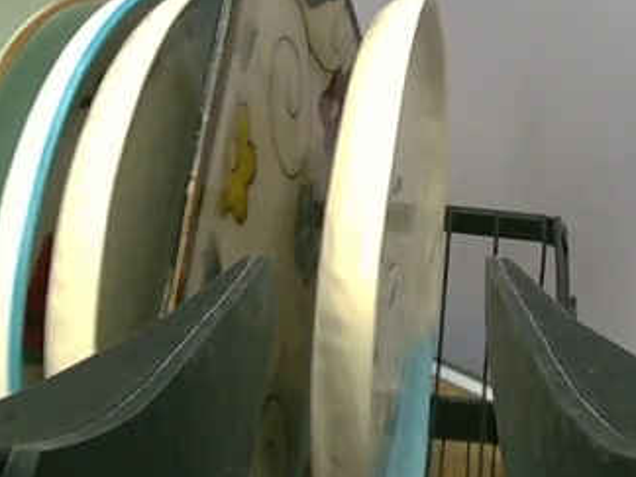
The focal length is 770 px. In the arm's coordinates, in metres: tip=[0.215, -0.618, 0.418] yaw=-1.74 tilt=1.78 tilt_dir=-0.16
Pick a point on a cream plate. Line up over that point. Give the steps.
Cream plate: at (379, 271)
Going straight down, the gripper lands at: (376, 404)
Gap right in the picture ≈ 0.000 m
Gap up in the picture ≈ 0.018 m
Picture right, in the arm's axes = (cos(yaw), sin(yaw)) = (cos(-1.74), sin(-1.74)) = (-0.168, -0.986)
Picture up, in the arm's axes = (-sin(yaw), cos(yaw)) = (0.986, -0.168)
Move = gap right · picture right + gap up · picture up = 0.000 · (-0.168, -0.986) + 0.018 · (0.986, -0.168) = (0.018, -0.003) m
Target = tip + move = (0.215, -0.618) + (0.018, -0.003) = (0.233, -0.621) m
Distance to move = √(0.018² + (-0.003)²) = 0.018 m
Lined up before moving (within 0.02 m)? 0.018 < 0.02, so yes
